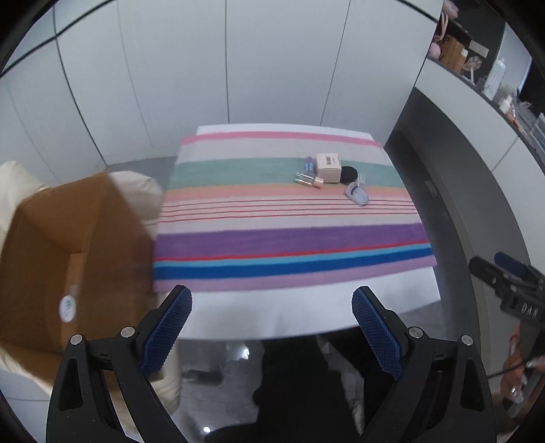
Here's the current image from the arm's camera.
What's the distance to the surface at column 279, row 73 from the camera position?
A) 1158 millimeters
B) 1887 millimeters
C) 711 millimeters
C) 711 millimeters
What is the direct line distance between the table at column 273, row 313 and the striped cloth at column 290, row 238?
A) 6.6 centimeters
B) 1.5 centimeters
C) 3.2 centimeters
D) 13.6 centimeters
D) 13.6 centimeters
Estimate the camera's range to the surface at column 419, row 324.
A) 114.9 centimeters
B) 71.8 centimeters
B) 71.8 centimeters
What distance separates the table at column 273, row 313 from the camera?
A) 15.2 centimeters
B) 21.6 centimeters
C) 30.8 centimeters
C) 30.8 centimeters
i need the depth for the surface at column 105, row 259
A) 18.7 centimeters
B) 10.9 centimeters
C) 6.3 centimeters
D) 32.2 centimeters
A) 18.7 centimeters
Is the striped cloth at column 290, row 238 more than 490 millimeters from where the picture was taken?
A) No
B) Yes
A) No
